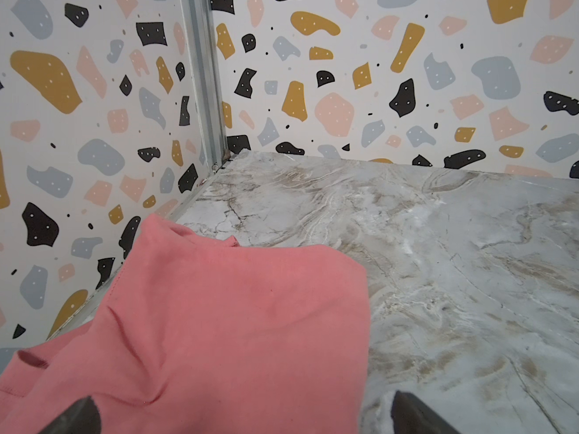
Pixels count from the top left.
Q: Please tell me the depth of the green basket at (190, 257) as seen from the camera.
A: I can't spot any green basket.
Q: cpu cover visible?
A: no
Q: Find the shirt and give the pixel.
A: (217, 334)
